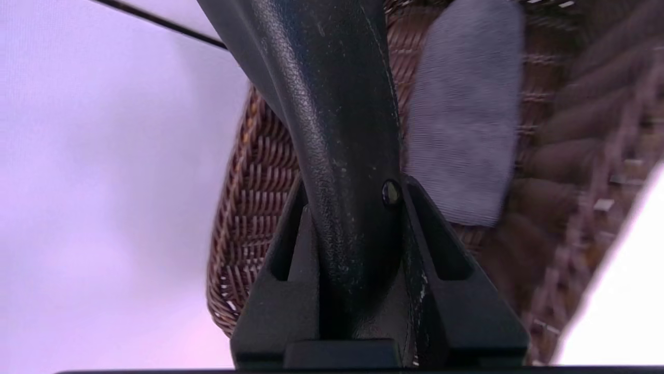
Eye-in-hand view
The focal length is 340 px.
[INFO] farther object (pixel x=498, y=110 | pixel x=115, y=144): pixel x=498, y=110
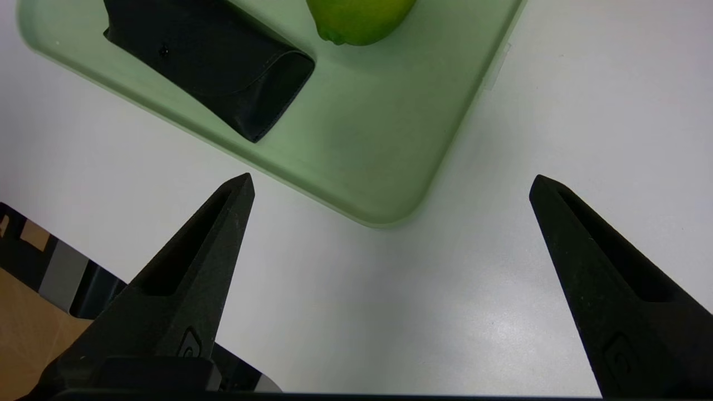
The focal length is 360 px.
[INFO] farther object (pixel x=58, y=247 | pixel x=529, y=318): pixel x=58, y=247
